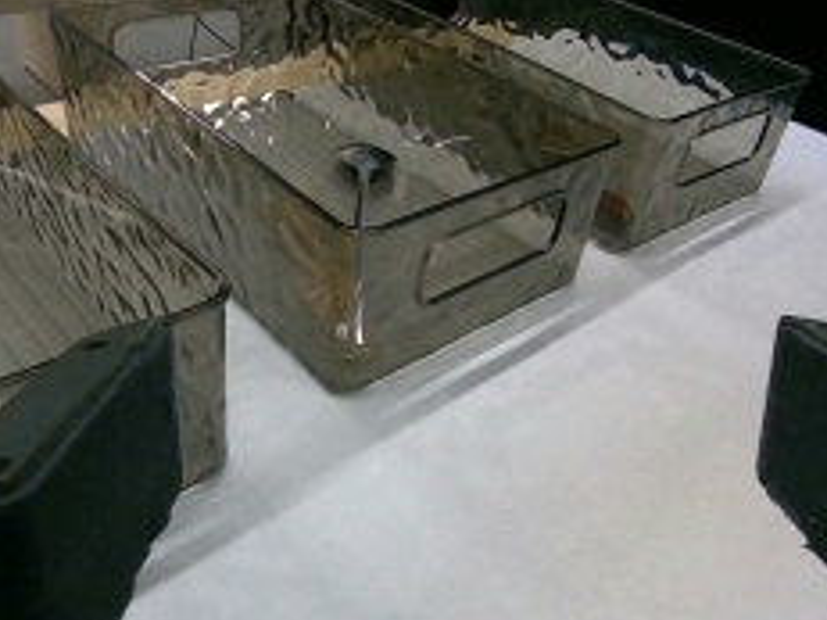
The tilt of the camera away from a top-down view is 53°.
